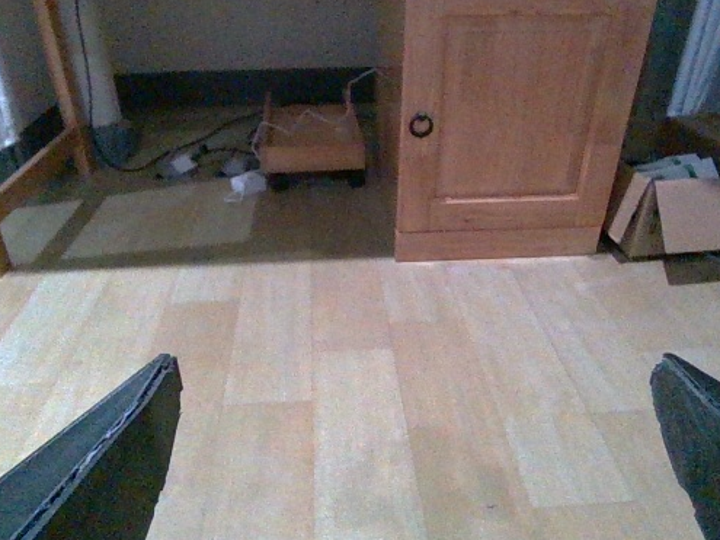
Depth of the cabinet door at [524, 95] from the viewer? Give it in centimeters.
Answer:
I'd say 98.0cm.
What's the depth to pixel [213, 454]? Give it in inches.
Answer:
I'd estimate 29.8in.
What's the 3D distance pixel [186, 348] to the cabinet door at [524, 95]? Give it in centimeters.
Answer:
Straight line: 70.3cm.
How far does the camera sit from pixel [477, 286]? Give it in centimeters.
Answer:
Somewhere near 105.3cm.
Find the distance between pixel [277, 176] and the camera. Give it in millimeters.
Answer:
About 1447mm from the camera.
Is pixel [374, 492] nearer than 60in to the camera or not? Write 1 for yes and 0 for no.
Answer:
1
